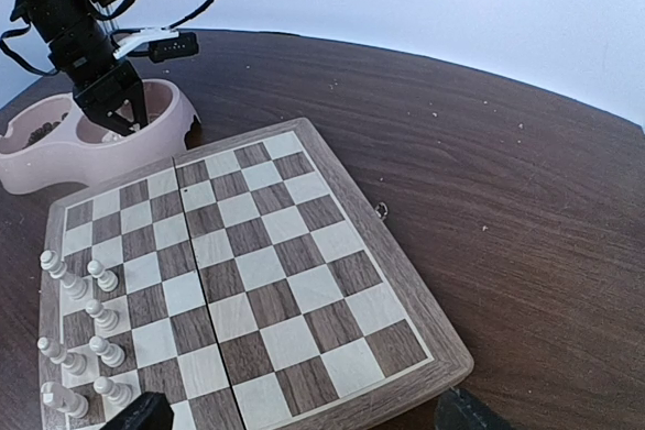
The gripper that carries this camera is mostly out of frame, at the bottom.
- how much further does the gripper need to advance to be level with the chessboard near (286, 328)
A rough figure will do.
- Still 121 mm.
- In the left-right direction, how far is the chessboard from the fingers? A rough figure will do.
- Maybe 10 mm left.
